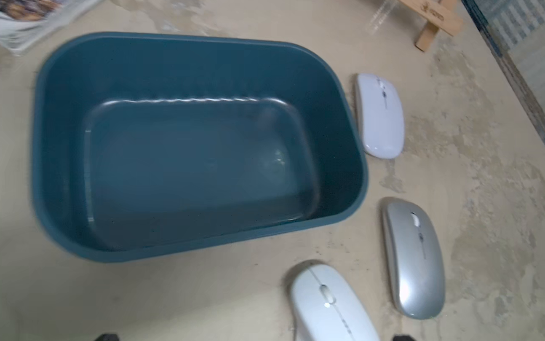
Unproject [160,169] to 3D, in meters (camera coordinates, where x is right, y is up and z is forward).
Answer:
(-0.098, 0.000, 0.241)

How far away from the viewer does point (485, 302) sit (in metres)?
0.310

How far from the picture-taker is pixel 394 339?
9.3 centimetres

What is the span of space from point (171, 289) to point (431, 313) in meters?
0.249

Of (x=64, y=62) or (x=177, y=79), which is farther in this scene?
(x=177, y=79)

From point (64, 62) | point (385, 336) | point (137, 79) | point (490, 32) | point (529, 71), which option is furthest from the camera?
point (490, 32)

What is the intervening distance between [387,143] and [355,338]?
0.189 metres

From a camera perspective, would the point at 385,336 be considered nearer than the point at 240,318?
No

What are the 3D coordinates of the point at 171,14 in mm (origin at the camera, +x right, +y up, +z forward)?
(-110, 156, 310)

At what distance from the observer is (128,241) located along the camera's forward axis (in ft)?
0.698

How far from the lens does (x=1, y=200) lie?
0.199m

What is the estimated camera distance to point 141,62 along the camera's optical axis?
0.225 metres

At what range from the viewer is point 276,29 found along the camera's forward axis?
35.5 cm

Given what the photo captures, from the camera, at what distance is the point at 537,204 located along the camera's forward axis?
396 mm

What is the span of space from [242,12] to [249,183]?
0.667 ft

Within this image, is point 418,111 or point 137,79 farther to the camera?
point 418,111

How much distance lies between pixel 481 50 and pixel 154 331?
23.16 inches

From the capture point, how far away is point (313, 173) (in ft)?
0.964

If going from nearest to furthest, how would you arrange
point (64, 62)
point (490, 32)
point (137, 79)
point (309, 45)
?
point (64, 62), point (137, 79), point (309, 45), point (490, 32)

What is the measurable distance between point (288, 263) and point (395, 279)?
0.365ft

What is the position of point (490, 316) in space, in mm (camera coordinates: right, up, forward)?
(231, -146, 305)

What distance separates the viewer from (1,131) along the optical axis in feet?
0.707

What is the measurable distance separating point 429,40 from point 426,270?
31.4cm
